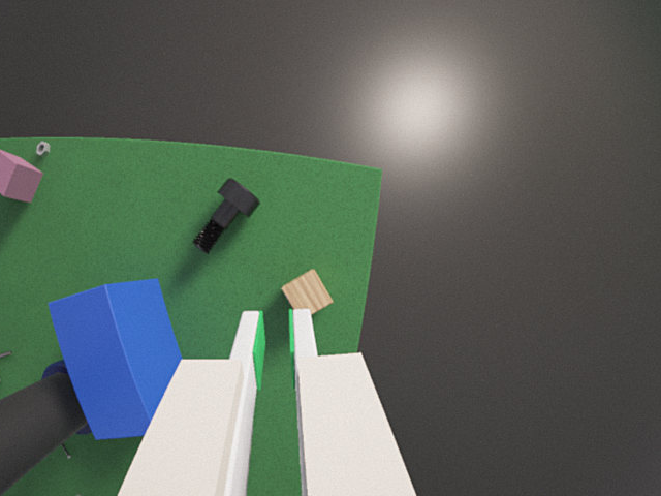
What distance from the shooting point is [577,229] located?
127.9 cm

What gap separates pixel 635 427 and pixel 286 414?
2.522 meters

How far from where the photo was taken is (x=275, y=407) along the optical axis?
303mm

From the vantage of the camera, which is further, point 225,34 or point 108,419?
point 225,34

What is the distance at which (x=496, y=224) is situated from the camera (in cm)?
122.9

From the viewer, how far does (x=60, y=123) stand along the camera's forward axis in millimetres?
1062

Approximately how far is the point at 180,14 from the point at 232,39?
327 millimetres

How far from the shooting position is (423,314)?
1183 millimetres

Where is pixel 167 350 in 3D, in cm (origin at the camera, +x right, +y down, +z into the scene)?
(-14.8, 9.5, 27.0)

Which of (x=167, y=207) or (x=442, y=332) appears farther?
(x=442, y=332)

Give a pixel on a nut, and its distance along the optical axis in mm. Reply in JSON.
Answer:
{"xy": [41, 147], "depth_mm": 282}

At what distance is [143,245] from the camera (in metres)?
0.297

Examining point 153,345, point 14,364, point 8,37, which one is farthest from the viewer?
point 8,37

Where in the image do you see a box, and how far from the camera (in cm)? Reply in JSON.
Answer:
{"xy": [118, 353], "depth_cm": 19.7}

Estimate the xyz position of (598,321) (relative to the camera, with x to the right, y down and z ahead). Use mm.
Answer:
(1360, 366, 1279)

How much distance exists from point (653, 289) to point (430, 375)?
161.2 centimetres

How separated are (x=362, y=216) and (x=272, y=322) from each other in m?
0.133

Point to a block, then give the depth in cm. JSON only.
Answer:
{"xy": [307, 292], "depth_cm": 27.9}

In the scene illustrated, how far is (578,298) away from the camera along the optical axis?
4.155 feet

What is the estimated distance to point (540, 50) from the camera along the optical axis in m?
1.316

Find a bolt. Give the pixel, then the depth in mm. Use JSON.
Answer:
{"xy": [226, 213], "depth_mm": 279}
